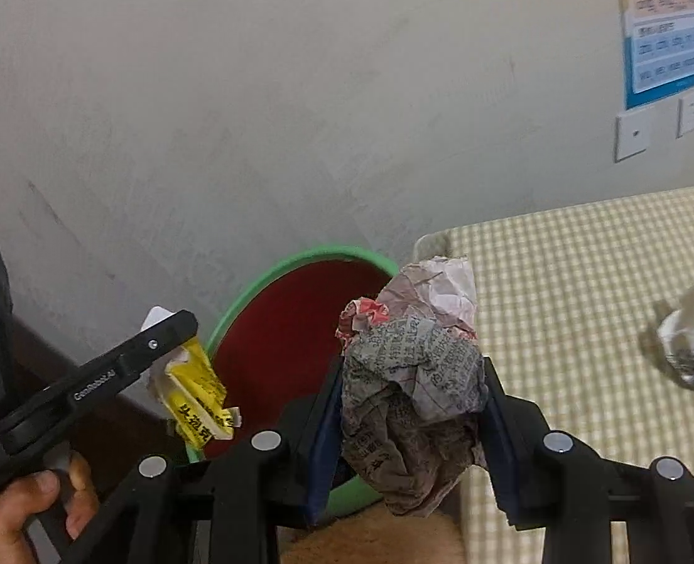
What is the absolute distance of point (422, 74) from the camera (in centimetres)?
38.0

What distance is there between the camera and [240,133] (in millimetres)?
393

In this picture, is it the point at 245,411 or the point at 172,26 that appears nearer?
the point at 172,26

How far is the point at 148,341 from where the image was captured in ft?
0.647

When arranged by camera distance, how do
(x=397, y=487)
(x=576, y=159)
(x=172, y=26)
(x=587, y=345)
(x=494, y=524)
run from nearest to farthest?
1. (x=397, y=487)
2. (x=494, y=524)
3. (x=587, y=345)
4. (x=172, y=26)
5. (x=576, y=159)

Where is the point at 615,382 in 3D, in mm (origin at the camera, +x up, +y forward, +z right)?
(-70, 206, 177)

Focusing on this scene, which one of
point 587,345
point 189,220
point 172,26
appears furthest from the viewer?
point 189,220

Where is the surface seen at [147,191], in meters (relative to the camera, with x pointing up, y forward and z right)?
(0.105, 0.413, -0.244)

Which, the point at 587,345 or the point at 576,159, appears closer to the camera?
the point at 587,345

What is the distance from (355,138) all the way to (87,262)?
0.404 metres

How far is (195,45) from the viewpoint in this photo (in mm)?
314

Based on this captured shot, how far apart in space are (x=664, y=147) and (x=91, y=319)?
40.84 inches

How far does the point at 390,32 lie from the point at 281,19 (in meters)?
0.114

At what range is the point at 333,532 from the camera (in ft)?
0.673

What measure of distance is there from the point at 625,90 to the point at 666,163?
235mm

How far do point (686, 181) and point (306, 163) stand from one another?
78.0 cm

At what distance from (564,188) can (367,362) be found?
56.8cm

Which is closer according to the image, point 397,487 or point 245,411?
point 397,487

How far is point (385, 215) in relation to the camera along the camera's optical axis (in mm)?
509

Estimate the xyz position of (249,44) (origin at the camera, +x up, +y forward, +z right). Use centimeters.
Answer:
(23.4, 32.7, -10.7)

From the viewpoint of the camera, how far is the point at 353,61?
1.180ft

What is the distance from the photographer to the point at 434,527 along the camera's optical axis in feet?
0.654

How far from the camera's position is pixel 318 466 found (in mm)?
75
